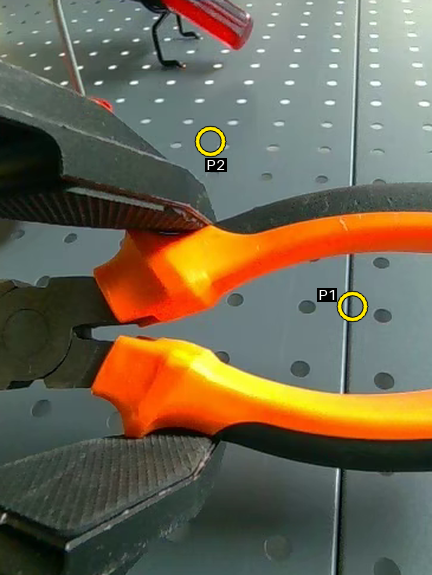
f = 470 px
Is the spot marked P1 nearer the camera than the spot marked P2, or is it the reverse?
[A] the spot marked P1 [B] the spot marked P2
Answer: A
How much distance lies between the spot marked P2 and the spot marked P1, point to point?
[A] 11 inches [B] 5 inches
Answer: B
